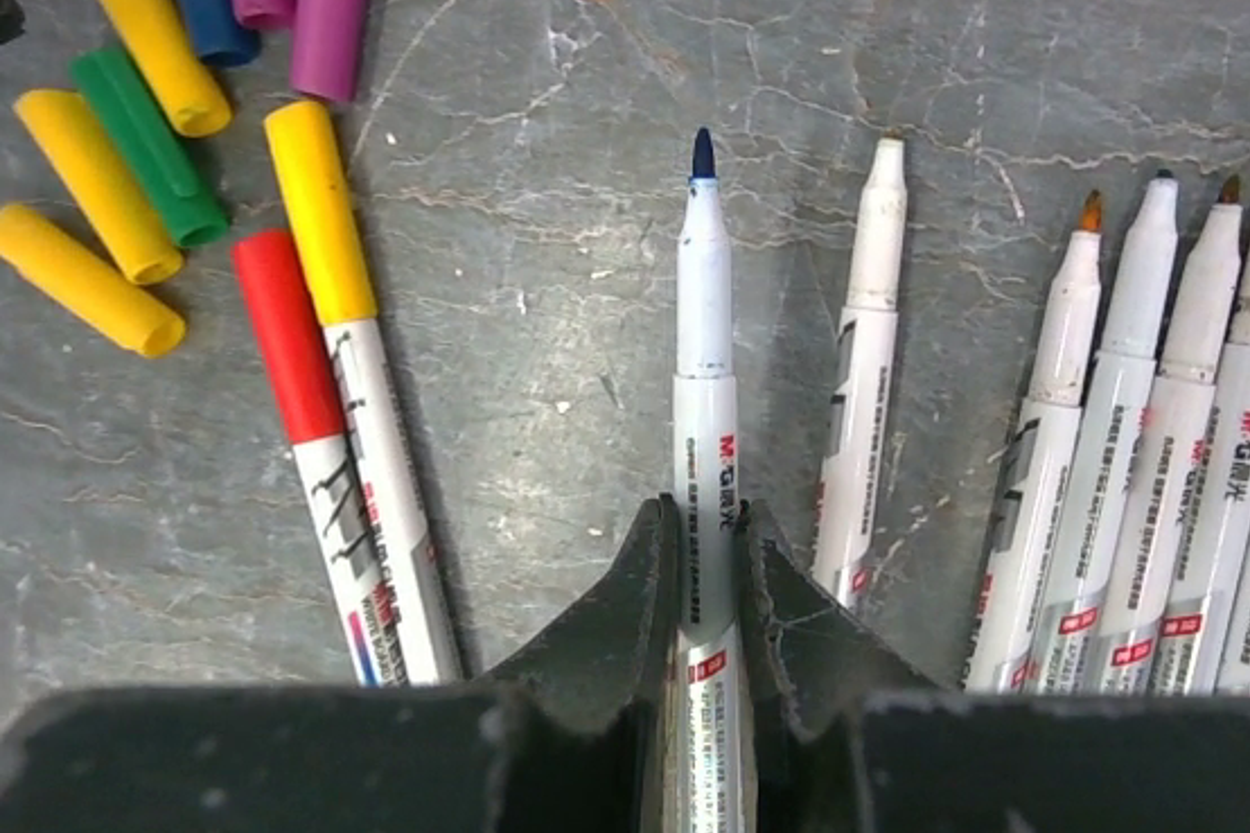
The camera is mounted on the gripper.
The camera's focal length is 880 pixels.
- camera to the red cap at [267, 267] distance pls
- Roughly 0.171 m
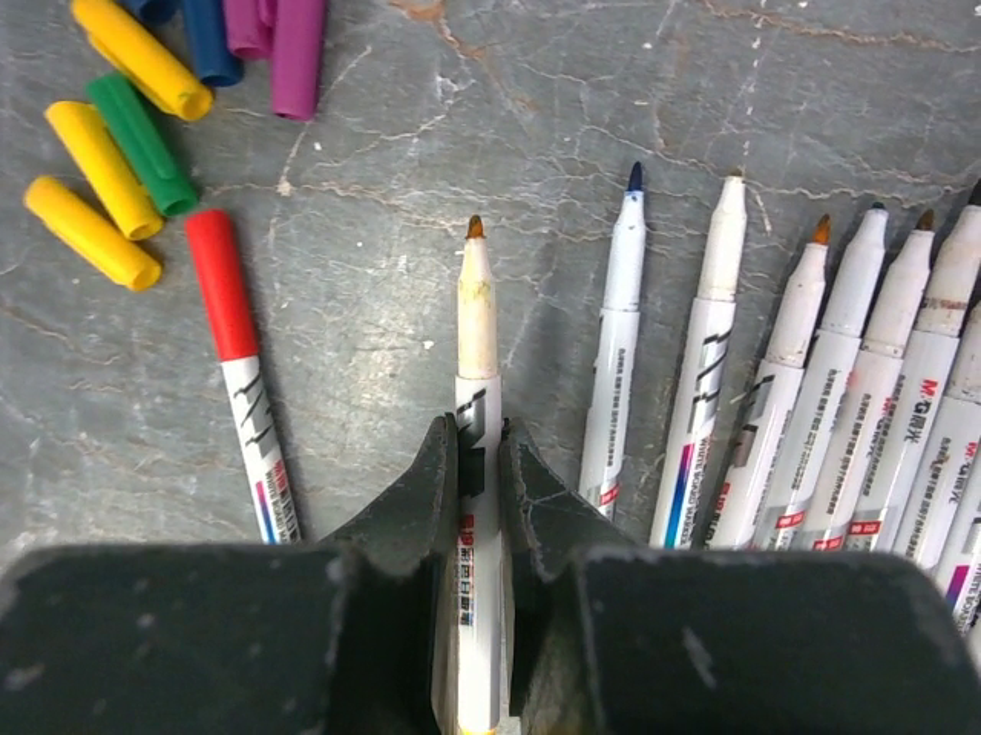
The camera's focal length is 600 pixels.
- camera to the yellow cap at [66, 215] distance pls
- Roughly 0.172 m
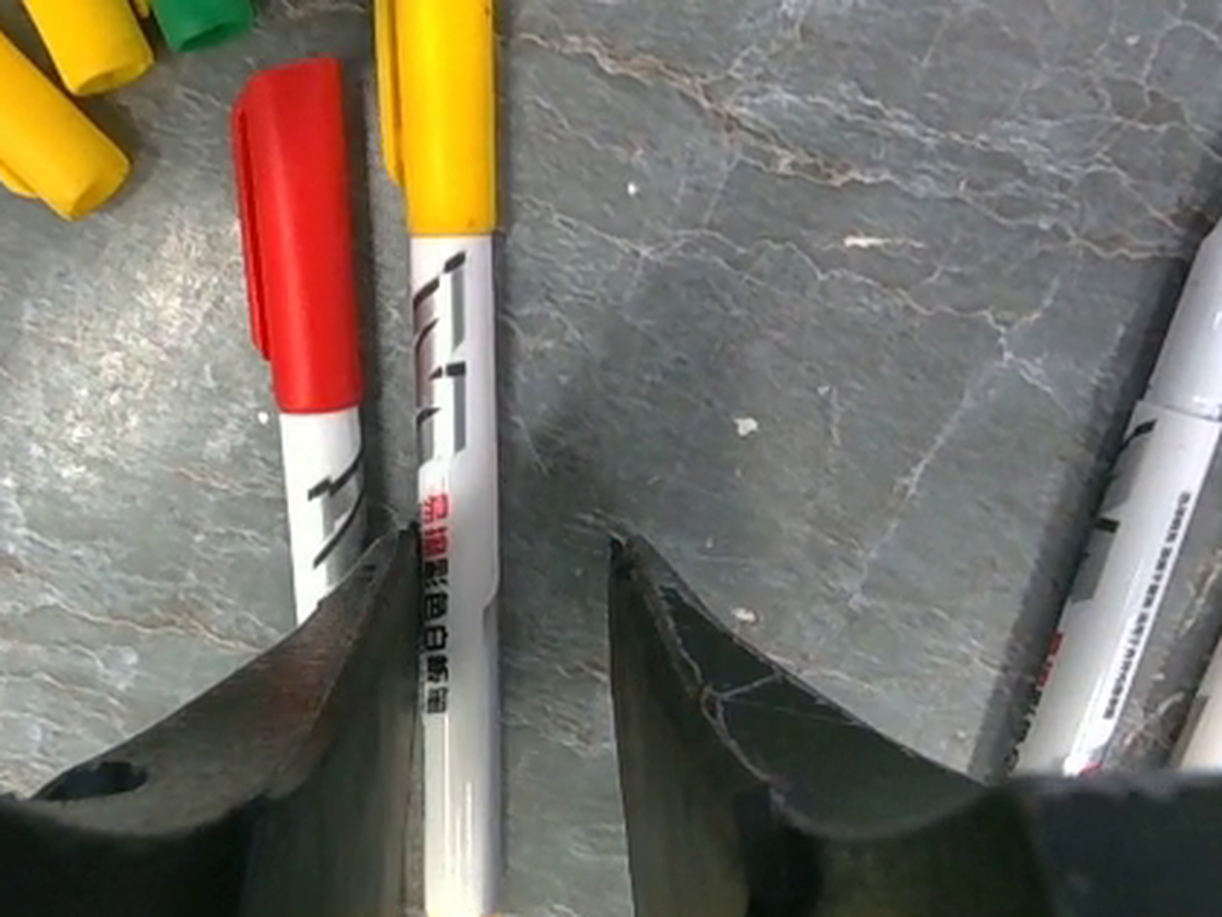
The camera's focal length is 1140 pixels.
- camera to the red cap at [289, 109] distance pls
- Roughly 0.132 m
